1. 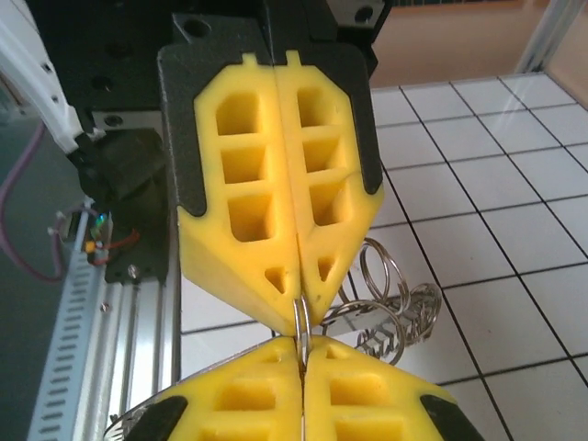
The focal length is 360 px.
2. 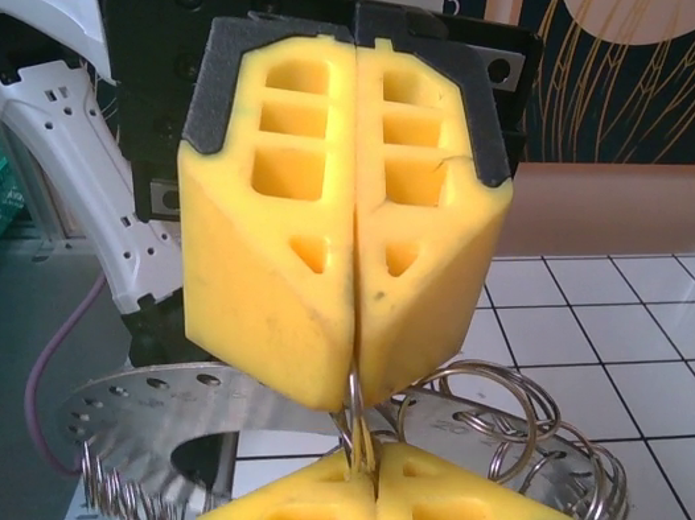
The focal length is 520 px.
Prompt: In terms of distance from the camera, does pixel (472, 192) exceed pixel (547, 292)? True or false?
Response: False.

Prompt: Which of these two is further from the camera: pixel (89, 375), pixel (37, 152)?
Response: Pixel (89, 375).

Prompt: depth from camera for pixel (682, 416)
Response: 0.520 m.

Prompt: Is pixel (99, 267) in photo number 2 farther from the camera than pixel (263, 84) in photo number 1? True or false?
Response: True.

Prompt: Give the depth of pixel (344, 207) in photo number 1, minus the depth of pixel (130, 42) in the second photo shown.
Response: -0.023 m.

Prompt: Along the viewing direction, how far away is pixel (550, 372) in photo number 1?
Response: 0.366 m.

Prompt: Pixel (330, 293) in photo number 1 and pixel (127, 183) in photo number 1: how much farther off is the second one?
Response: 0.290 m.

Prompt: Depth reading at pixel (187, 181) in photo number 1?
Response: 0.076 m.

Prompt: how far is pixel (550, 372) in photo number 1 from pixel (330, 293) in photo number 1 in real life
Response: 0.401 m.

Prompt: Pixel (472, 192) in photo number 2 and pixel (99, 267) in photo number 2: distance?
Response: 0.722 m.

